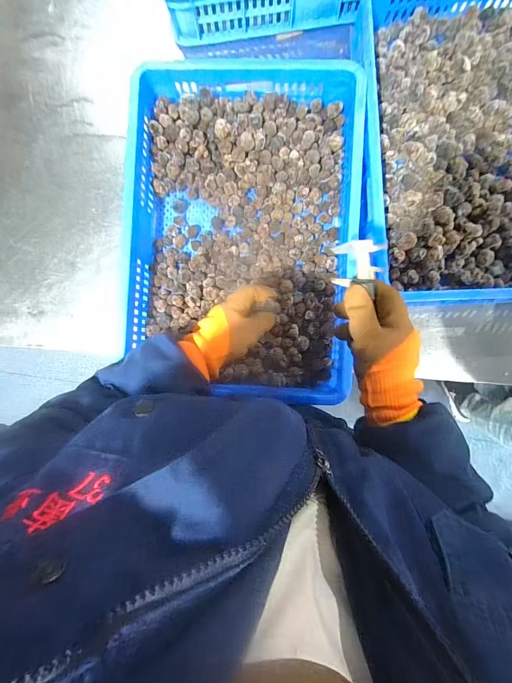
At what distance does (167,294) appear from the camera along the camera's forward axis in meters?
0.61

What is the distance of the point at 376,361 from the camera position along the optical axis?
0.34 meters

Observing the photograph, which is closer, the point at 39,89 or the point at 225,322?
the point at 225,322

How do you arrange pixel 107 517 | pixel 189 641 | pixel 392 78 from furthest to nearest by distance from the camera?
pixel 392 78, pixel 107 517, pixel 189 641

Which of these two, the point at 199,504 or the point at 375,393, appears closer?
the point at 199,504

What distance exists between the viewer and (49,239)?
649 mm

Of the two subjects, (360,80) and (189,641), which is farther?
(360,80)

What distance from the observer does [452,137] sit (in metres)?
0.58

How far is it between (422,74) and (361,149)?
0.24 meters

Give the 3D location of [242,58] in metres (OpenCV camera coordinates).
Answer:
(-0.028, -0.578, 0.629)

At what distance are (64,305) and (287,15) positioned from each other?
2.418 feet

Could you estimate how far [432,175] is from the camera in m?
0.57

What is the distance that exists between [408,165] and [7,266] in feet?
2.77

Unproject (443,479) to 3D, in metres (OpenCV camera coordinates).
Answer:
(0.186, 0.137, 0.306)

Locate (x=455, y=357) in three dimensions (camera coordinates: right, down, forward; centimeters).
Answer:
(39.8, 3.3, 61.5)

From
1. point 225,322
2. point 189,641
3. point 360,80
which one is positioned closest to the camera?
point 189,641

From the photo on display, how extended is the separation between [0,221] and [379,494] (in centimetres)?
86.2

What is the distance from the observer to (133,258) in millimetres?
554

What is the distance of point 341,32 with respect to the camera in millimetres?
633

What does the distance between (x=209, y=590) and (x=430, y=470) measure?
0.28 meters

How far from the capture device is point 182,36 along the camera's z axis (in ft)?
2.05

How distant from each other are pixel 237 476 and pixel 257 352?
0.44 m

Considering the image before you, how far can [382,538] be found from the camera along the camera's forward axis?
0.603 feet
